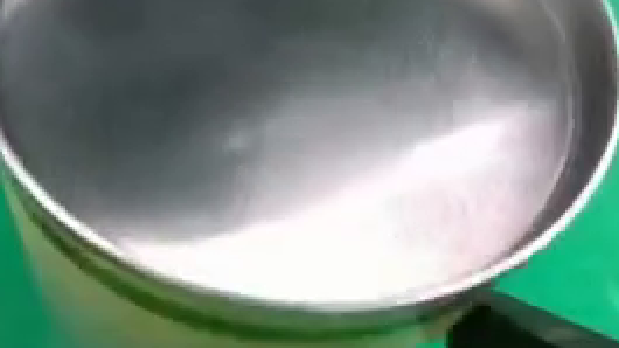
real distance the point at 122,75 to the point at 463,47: 1.5 inches
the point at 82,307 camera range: 3.2 inches
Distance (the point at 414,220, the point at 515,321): 1.1 inches
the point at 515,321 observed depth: 3.9 inches
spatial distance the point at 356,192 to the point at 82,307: 1.2 inches
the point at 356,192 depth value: 3.1 inches
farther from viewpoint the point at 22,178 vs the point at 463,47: the point at 463,47
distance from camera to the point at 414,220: 3.1 inches
